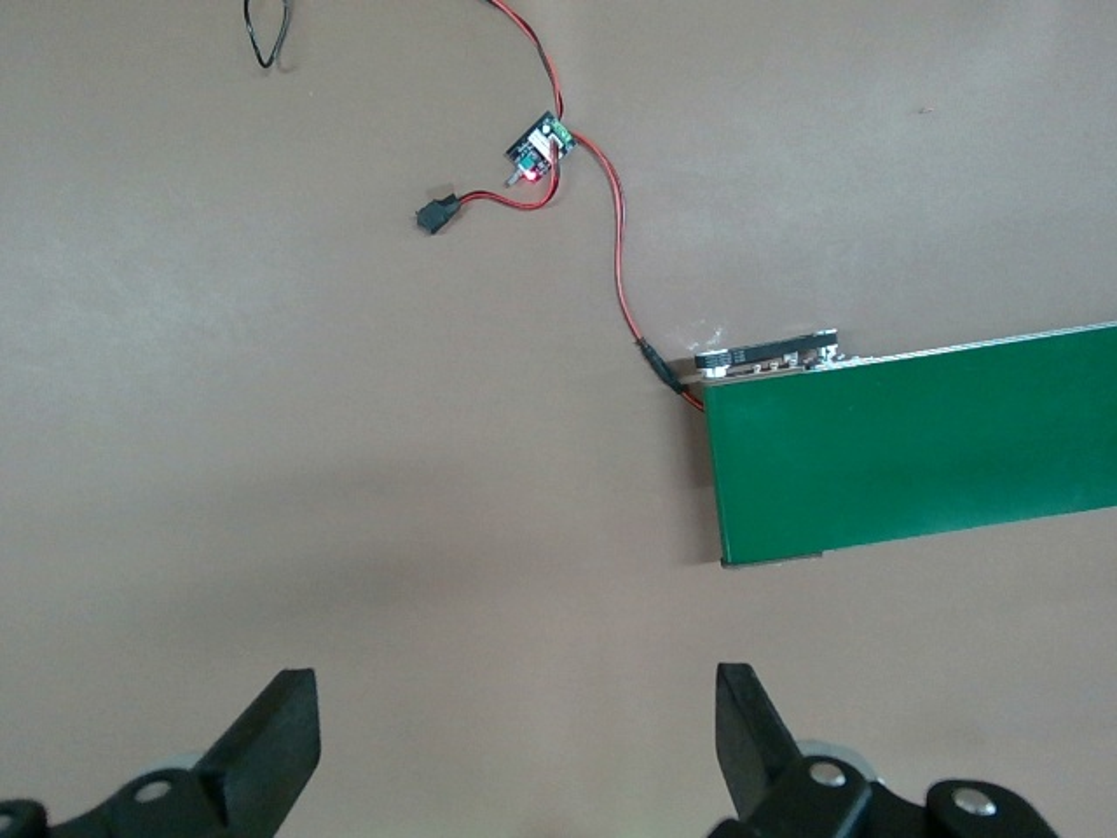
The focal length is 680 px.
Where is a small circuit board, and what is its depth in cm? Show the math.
Position in the image: (545, 144)
Opposite edges: (508, 178), (564, 126)
Size in the image = √((564 − 508)² + (178 − 126)²) = 76 px
True size ≈ 6.3 cm
Depth = focal length × true size / size in the image = 680 × 6.3 / 76 = 56.4 cm
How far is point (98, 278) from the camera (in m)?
0.586
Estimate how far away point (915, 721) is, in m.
0.654
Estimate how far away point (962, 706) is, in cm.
65.1
